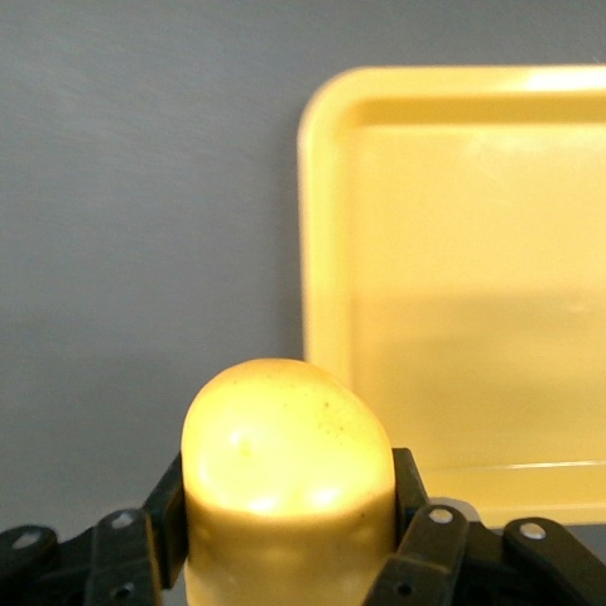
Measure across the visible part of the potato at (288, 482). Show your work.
Physical size ≈ 6.0 cm
Endpoints: (183, 482), (395, 482)
Apparent size = 395 − 183 = 212 px
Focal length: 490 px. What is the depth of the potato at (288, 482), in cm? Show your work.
Depth = focal length × physical size ÷ apparent size = 490 × 6.0 ÷ 212 = 13.9 cm
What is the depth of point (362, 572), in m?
0.134
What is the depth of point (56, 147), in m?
0.276
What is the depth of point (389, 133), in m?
0.278
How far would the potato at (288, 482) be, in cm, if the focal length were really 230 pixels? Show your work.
Depth = focal length × physical size ÷ apparent size = 230 × 6.0 ÷ 212 = 6.5 cm
